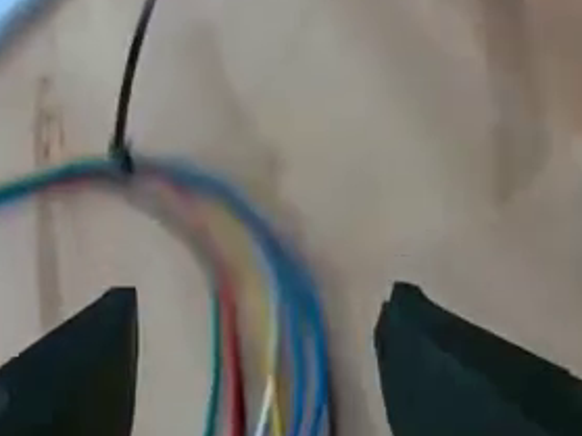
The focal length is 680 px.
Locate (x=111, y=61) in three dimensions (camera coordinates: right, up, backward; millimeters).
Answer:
(-86, 75, -313)

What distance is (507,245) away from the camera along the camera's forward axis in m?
0.209

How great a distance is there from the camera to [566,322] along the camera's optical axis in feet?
0.631

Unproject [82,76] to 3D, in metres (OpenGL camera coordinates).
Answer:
(-0.100, 0.068, -0.314)

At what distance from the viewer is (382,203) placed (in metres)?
0.228

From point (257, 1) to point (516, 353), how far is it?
9.98 inches

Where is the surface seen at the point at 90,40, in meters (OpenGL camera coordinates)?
(-0.101, 0.090, -0.329)

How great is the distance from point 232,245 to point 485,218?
82 mm

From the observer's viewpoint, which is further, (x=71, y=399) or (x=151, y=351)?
(x=151, y=351)

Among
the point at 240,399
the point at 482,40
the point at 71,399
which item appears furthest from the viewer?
the point at 482,40

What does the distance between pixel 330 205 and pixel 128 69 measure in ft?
0.429

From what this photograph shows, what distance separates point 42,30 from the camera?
0.347 m

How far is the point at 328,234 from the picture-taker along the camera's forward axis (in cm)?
22.7

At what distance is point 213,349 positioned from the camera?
21.4cm

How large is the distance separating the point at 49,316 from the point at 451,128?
0.514ft

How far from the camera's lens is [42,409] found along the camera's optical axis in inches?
2.49

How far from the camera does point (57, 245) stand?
0.843 ft

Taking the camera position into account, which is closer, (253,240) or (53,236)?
(253,240)

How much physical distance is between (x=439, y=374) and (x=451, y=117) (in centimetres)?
16.7

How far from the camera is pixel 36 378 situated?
7.0cm

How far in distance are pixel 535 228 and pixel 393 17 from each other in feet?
0.363

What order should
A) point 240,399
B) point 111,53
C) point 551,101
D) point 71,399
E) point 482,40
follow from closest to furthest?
point 71,399 < point 240,399 < point 551,101 < point 482,40 < point 111,53

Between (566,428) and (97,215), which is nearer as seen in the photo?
(566,428)
